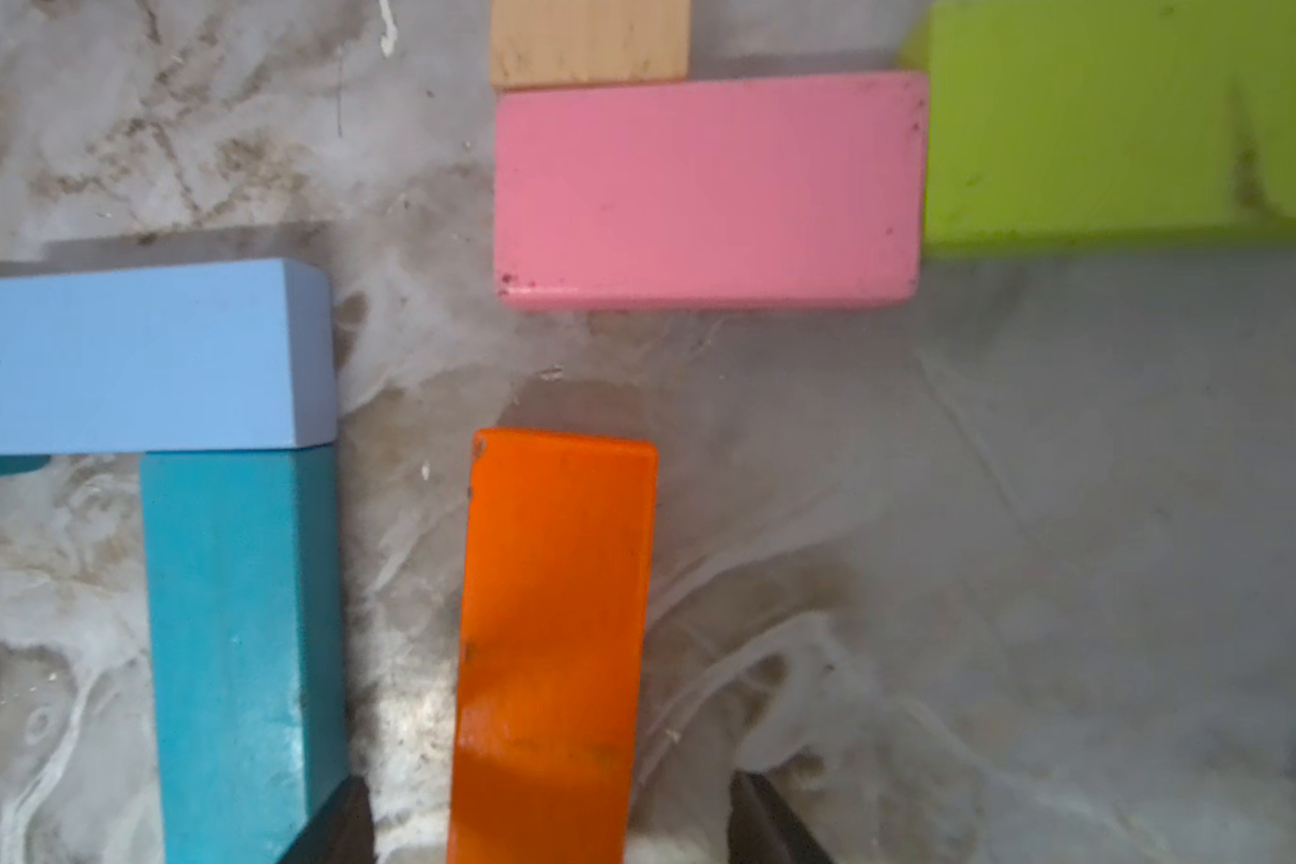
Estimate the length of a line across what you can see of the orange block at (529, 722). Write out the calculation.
Actual size ≈ 2.9 cm
Edges: (456, 717), (635, 731)
Size in pixels = sqrt((635 - 456)^2 + (731 - 717)^2) = 180 px
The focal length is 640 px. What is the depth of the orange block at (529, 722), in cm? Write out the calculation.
Depth = focal length * actual size / size in pixels = 640 * 2.9 / 180 = 10.3 cm
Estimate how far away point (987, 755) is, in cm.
10.5
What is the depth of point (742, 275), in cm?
9.2
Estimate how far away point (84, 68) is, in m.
0.12
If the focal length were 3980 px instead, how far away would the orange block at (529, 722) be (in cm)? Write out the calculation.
Depth = focal length * actual size / size in pixels = 3980 * 2.9 / 180 = 64.1 cm
